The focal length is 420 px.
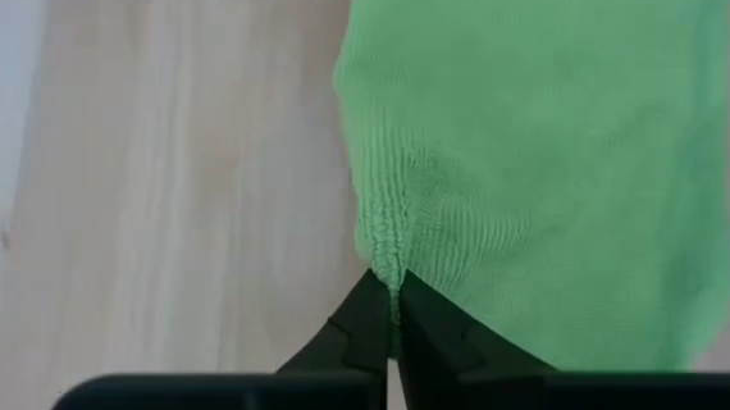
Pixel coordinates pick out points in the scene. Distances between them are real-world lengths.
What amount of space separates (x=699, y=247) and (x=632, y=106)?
59mm

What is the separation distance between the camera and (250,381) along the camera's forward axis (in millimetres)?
34

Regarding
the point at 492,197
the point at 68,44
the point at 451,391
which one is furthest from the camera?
the point at 68,44

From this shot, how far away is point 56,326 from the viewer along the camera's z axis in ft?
0.51

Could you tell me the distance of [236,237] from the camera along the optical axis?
16.0cm

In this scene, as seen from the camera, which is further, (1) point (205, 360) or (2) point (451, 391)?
(1) point (205, 360)

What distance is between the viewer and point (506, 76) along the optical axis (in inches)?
6.25

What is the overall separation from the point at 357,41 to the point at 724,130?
5.76 inches

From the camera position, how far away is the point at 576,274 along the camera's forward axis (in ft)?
0.50

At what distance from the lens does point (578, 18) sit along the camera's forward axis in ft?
0.54

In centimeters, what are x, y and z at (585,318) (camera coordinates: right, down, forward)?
(8.0, 4.1, 15.1)

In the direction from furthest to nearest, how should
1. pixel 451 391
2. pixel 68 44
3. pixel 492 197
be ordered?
pixel 68 44, pixel 492 197, pixel 451 391

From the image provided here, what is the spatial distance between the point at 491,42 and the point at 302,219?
99 millimetres

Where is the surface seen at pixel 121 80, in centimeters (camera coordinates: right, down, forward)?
(-10.1, -5.2, 16.9)

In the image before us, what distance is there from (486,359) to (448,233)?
0.08 metres

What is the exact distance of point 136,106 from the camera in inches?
6.60

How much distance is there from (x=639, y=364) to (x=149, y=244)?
0.19m

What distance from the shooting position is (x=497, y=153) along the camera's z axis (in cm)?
15.3

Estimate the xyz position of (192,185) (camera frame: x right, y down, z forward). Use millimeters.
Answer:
(-69, -8, 163)

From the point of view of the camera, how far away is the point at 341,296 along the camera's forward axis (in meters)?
0.16

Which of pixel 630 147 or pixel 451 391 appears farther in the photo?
pixel 630 147

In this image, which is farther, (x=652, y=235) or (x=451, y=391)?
(x=652, y=235)
